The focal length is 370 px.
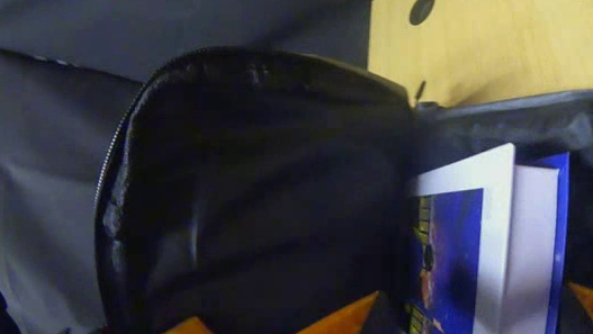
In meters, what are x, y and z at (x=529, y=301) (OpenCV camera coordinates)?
(0.081, 0.061, 0.107)

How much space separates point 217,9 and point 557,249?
677mm

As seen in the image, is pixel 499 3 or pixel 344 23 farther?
pixel 344 23

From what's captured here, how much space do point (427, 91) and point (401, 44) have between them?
0.127 metres

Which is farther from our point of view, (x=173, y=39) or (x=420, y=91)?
(x=173, y=39)

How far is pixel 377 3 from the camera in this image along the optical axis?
1.941ft

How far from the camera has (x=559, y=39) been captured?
0.735 ft

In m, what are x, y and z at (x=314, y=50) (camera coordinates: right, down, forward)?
(0.025, -0.284, 0.760)

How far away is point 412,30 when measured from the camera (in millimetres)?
460

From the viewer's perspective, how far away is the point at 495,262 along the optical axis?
118mm

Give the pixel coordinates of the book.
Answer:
(482,283)

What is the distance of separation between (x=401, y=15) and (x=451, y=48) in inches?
6.92

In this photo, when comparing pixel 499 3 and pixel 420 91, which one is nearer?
pixel 499 3

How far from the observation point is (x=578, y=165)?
6.89 inches

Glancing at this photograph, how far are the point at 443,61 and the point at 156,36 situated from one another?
589 millimetres

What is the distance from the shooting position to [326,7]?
0.622 m

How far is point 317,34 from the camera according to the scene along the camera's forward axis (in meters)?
0.707

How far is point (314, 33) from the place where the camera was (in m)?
0.705
